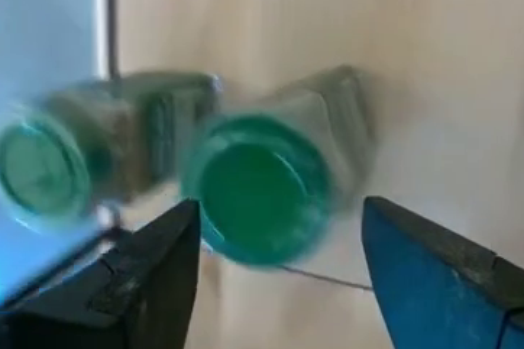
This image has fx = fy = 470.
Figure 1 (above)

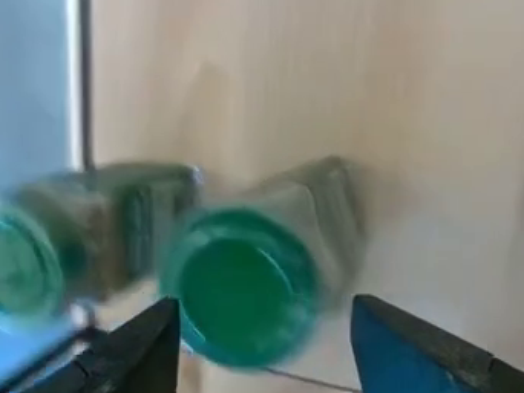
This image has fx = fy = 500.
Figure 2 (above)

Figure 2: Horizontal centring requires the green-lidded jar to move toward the right.
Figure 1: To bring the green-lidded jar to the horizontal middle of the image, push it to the right.
